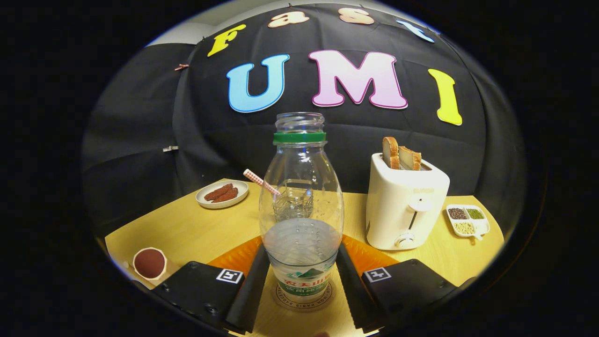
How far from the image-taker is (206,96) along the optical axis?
61.9 centimetres

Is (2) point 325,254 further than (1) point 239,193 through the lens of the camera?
No

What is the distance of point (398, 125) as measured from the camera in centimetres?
42.9

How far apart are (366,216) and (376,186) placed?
12.0 centimetres

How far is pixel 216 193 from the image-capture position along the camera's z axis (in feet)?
1.635

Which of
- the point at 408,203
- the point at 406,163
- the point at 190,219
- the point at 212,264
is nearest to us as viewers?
the point at 212,264

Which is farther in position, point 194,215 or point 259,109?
point 259,109

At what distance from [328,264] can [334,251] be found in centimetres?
1.5

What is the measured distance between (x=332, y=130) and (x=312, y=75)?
25.6cm

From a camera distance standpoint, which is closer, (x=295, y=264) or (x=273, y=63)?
(x=295, y=264)

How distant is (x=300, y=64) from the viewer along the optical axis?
1.451 feet

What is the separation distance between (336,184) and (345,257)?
0.215ft

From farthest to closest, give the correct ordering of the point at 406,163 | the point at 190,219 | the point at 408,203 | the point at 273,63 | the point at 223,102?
the point at 223,102, the point at 273,63, the point at 190,219, the point at 406,163, the point at 408,203

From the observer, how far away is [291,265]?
95 mm

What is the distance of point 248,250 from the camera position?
10.6 centimetres

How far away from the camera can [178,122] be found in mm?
685

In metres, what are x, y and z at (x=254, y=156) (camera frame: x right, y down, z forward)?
(-0.220, -0.092, 0.656)

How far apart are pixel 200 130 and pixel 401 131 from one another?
3.264ft

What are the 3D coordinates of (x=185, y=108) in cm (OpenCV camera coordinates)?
(-76.3, -48.8, 67.2)

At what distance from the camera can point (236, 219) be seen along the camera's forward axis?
0.355 m

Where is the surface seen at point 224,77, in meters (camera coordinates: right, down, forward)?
(-0.400, -0.564, 0.547)

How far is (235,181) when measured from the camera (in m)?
0.581

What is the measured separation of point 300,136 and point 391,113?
1.635 ft
